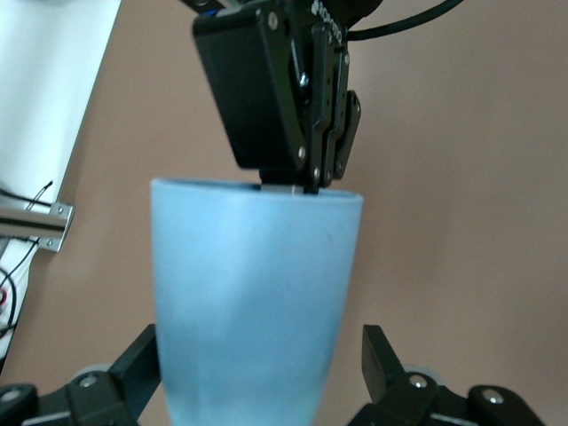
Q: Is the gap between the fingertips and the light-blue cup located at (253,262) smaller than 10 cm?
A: yes
